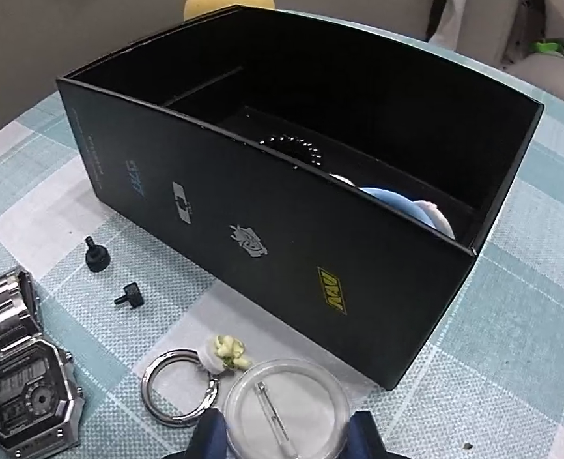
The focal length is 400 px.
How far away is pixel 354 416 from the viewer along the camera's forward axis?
0.356 feet

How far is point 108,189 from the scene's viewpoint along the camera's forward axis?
181 millimetres

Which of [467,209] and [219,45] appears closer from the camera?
[467,209]

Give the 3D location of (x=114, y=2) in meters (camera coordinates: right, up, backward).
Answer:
(-0.179, 0.260, -0.365)

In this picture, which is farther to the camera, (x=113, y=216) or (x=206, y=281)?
(x=113, y=216)

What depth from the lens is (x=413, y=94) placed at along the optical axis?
184 mm

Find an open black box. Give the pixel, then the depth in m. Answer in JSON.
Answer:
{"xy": [277, 231], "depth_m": 0.118}

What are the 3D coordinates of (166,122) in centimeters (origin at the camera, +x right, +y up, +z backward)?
(-3.6, 3.5, -12.2)

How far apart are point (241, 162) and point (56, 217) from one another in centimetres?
13.5

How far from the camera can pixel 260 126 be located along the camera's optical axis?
0.789 feet

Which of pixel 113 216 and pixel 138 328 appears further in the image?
pixel 113 216

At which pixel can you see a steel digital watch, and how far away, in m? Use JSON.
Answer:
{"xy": [27, 368], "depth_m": 0.116}

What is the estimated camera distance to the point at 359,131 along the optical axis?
0.217 metres

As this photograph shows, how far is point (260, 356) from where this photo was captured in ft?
0.451

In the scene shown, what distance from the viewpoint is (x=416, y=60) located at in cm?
17.2

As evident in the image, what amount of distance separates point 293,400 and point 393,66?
0.517 feet

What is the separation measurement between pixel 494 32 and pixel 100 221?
4.126ft

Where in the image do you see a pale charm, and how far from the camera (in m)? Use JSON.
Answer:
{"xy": [226, 354], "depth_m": 0.128}

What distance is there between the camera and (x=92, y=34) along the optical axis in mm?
364

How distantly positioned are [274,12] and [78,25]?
0.890 ft

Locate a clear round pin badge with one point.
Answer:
(287, 417)
